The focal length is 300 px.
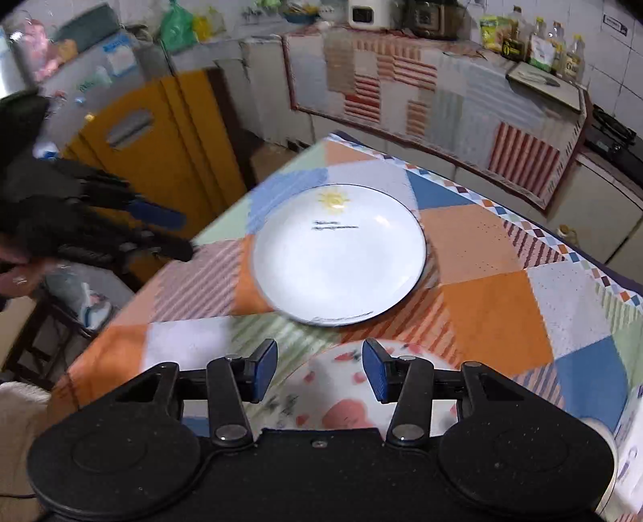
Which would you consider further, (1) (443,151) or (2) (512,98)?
(1) (443,151)

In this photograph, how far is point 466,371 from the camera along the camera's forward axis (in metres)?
0.083

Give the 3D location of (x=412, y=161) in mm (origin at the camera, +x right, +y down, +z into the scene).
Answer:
(444, -540, 1304)

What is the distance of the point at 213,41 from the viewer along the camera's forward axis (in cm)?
151.3

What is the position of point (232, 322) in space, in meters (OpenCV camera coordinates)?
(-0.102, 0.056, 0.340)

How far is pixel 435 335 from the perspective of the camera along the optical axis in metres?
0.301

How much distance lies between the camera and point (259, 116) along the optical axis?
1.830 meters

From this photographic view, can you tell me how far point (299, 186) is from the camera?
45.9 cm

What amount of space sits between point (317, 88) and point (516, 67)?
96.9 cm

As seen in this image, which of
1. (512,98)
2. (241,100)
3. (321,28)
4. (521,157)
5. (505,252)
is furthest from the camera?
(241,100)

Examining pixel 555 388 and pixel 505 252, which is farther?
pixel 505 252

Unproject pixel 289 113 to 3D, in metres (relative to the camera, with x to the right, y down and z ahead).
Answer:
(-0.183, -0.974, 1.620)

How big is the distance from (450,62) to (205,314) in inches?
44.55

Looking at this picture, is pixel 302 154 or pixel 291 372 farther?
pixel 302 154

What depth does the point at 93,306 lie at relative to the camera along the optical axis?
127.7 centimetres

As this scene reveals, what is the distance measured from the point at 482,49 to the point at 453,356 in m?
1.360

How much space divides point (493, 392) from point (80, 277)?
165.1 cm

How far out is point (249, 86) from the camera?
1643mm

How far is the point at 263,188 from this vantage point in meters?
0.469

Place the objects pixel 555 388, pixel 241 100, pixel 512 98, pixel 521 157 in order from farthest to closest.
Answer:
pixel 241 100 → pixel 521 157 → pixel 512 98 → pixel 555 388

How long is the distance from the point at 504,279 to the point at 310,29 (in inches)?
61.02

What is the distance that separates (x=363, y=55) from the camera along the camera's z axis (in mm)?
1020

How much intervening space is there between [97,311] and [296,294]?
4.929 feet
